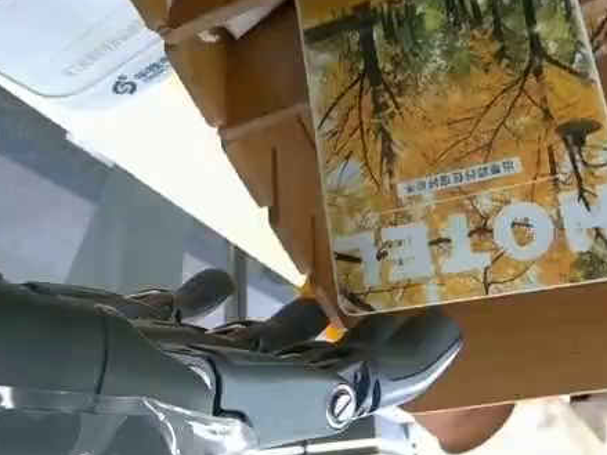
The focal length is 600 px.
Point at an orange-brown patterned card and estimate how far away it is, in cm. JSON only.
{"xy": [479, 197], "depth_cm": 10.9}
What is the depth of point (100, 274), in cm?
139.7
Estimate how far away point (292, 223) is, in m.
0.152
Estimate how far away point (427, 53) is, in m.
0.117
